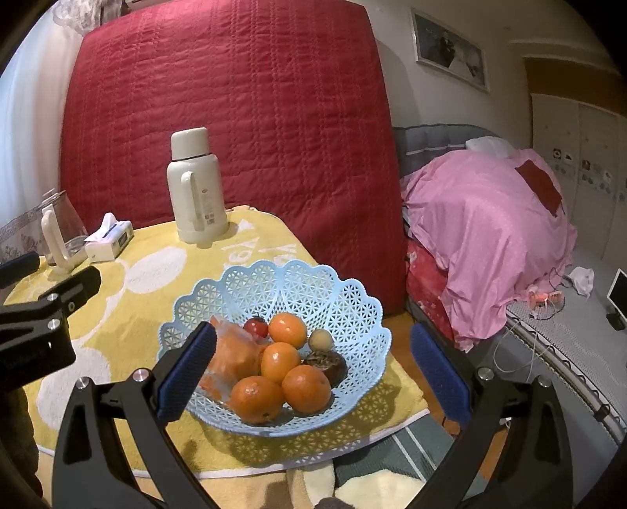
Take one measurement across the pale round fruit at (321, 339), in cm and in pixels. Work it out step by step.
Actual size ≈ 2.6 cm
Opposite edges: (308, 341), (333, 339)
Apparent size = sqrt((333 - 308)^2 + (341 - 339)^2) = 25 px
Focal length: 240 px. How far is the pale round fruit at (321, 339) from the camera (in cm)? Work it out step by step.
Depth = focal length * actual size / apparent size = 240 * 2.6 / 25 = 25.0 cm
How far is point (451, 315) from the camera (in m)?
0.905
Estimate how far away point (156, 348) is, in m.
0.237
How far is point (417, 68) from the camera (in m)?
1.337
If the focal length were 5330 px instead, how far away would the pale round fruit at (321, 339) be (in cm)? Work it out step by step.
Depth = focal length * actual size / apparent size = 5330 * 2.6 / 25 = 554.3 cm
